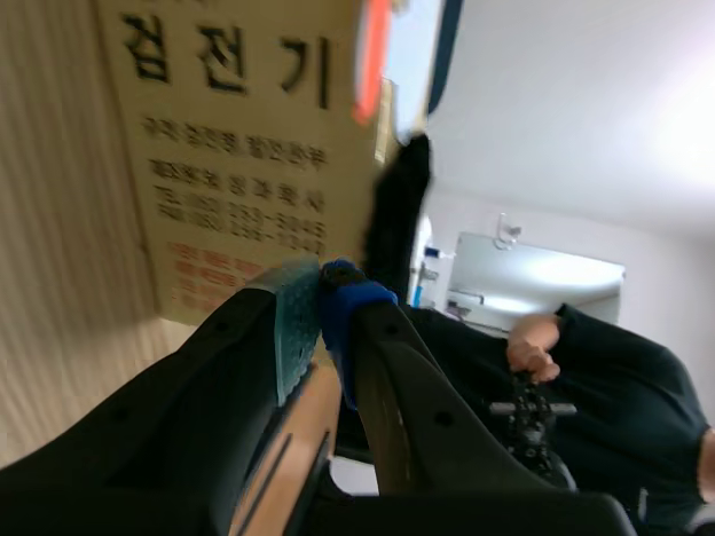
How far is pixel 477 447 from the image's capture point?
61mm

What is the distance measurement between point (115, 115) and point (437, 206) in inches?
101.91

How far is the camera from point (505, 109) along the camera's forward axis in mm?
1748

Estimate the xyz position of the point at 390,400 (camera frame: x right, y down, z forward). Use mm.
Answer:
(5, 22, 74)

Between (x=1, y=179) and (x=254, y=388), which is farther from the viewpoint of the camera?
(x=1, y=179)

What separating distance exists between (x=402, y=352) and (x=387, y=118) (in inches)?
3.68

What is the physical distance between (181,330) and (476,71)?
161.4cm

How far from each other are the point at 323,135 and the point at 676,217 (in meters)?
2.560

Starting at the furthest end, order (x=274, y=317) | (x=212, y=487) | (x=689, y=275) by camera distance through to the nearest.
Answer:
1. (x=689, y=275)
2. (x=274, y=317)
3. (x=212, y=487)

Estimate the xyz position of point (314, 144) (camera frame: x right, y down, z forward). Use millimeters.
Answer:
(-14, -41, 150)

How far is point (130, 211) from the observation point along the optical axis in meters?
0.191

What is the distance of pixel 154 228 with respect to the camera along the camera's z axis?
0.196 m

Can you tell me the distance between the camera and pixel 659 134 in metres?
1.610

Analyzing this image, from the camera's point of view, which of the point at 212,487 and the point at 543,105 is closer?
the point at 212,487

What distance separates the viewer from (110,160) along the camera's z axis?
0.578ft

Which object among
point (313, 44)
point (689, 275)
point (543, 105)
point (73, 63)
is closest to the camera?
point (313, 44)

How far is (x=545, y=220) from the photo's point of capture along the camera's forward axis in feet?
8.310

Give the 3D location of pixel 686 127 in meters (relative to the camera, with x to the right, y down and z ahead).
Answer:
(1.157, -0.493, 1.535)

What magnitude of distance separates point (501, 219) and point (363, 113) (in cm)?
260.0

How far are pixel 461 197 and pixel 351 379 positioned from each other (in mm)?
2665

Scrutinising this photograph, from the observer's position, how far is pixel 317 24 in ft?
0.426

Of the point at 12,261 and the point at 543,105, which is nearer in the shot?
the point at 12,261

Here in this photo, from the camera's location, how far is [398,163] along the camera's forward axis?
0.161 meters
